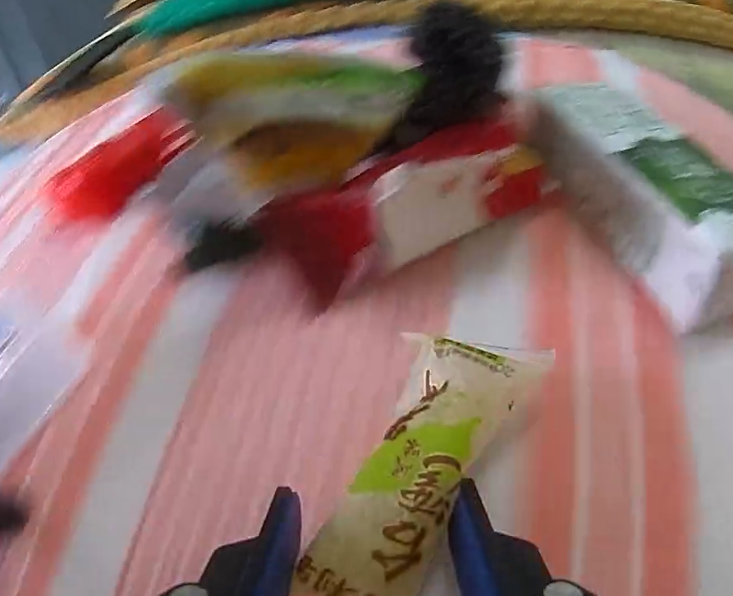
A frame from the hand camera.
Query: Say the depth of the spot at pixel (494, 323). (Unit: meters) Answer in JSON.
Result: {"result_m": 0.167}
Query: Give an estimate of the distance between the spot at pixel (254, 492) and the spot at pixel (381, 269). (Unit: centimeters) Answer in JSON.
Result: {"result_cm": 9.5}
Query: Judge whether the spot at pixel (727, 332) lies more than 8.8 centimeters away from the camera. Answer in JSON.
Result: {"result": true}
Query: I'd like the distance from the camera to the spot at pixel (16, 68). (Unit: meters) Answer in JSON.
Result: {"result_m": 1.250}
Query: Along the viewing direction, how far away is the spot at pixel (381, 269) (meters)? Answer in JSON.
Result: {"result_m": 0.192}
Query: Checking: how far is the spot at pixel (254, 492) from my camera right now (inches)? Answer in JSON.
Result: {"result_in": 5.4}
